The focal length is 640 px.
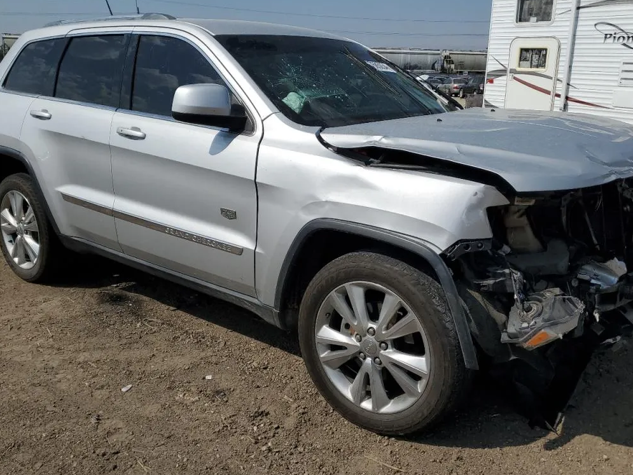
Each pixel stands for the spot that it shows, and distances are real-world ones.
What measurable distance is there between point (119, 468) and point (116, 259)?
1728mm

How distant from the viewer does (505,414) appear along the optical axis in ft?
10.6

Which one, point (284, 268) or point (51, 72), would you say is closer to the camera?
point (284, 268)

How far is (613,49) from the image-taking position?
966 cm

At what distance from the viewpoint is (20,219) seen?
4785 mm

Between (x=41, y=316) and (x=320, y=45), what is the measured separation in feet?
8.44

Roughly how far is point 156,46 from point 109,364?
6.21ft

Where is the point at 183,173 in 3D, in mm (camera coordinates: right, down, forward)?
(-730, -352, 3521)

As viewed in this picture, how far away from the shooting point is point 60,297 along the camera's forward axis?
15.2ft

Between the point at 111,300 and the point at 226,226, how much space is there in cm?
164

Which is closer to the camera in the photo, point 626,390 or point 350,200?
point 350,200

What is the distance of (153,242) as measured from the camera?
3795 mm

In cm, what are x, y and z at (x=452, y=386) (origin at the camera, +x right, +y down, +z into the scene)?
(57, 62, 273)

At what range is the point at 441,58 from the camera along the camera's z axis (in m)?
49.5

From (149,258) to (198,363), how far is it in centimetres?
71

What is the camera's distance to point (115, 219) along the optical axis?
3969 millimetres

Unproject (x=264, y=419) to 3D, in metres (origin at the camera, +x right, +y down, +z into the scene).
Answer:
(-0.25, 0.89, 3.19)

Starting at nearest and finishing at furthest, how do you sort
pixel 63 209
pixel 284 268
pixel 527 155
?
pixel 527 155 → pixel 284 268 → pixel 63 209

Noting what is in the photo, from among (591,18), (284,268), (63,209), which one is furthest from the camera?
(591,18)

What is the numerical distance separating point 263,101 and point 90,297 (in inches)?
87.9

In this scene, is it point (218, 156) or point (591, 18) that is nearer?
point (218, 156)

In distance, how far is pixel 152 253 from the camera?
385 centimetres

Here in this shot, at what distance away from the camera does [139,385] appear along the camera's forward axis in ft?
11.4
